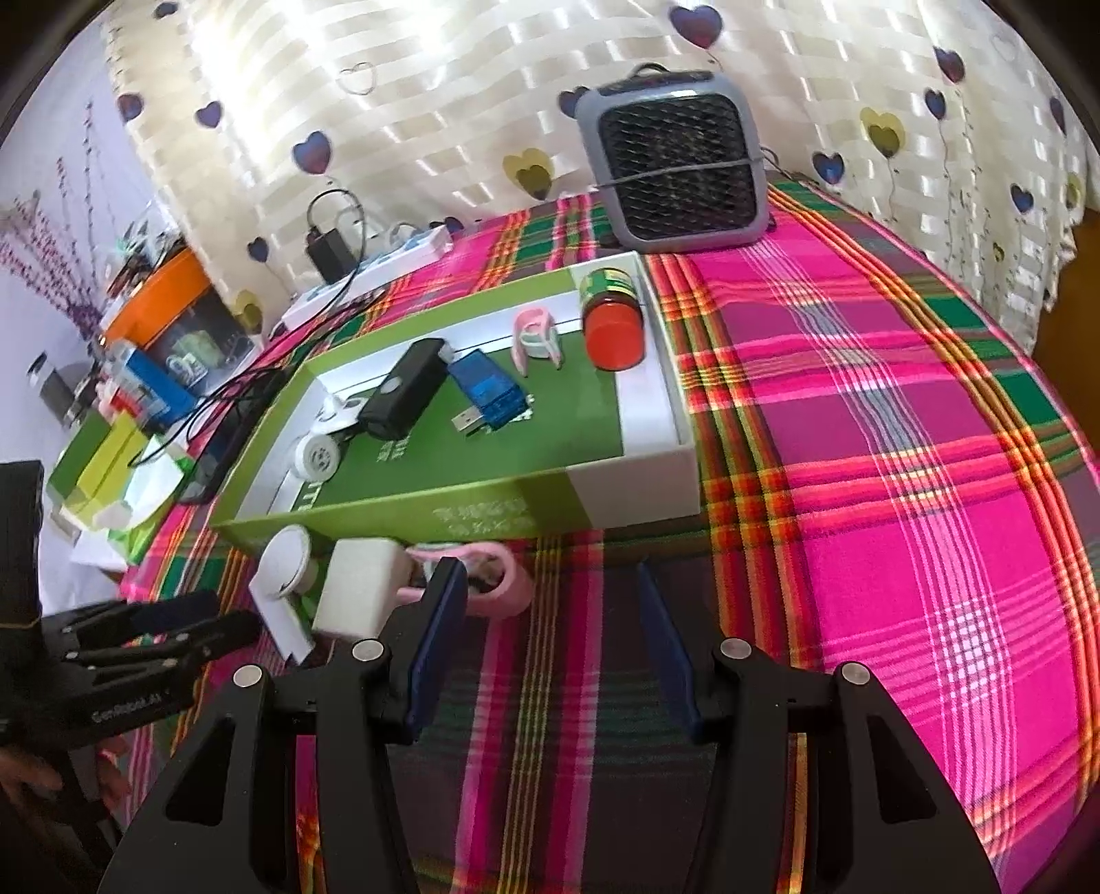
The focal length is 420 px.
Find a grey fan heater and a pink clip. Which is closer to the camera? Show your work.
Grey fan heater: at (670, 141), depth ≈ 20.0 cm
Pink clip: at (533, 327), depth ≈ 22.0 cm
Depths: 20.0 < 22.0
Closer: grey fan heater
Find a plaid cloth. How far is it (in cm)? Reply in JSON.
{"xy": [903, 514], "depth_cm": 10.5}
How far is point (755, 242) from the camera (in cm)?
24.9
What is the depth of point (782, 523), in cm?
12.3
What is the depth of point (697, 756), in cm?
8.8
